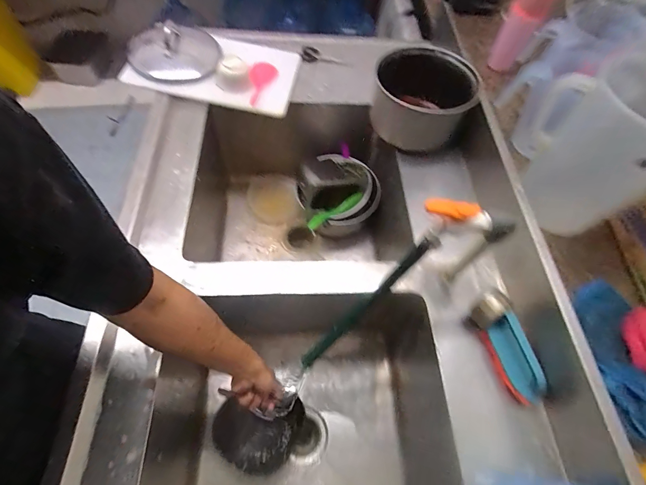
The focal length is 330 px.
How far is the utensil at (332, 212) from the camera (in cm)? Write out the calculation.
Opposite edges: (307, 227), (362, 192)
Actual size parallel to the image plane ≈ 17.6 cm
Size in pixels = sqrt((362 - 307)^2 + (227 - 192)^2) = 65 px
Distance = focal length * actual size / size in pixels = 330 * 17.6 / 65 = 89.4 cm
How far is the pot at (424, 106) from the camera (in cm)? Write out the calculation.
Opposite edges: (372, 99), (478, 99)
Actual size parallel to the image plane ≈ 25.5 cm
Size in pixels = 478 - 372 = 106 px
Distance = focal length * actual size / size in pixels = 330 * 25.5 / 106 = 79.4 cm
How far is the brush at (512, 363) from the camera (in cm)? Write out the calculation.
Opposite edges: (494, 321), (535, 402)
Actual size parallel to the image plane ≈ 14.6 cm
Size in pixels = sqrt((535 - 494)^2 + (402 - 321)^2) = 91 px
Distance = focal length * actual size / size in pixels = 330 * 14.6 / 91 = 52.9 cm
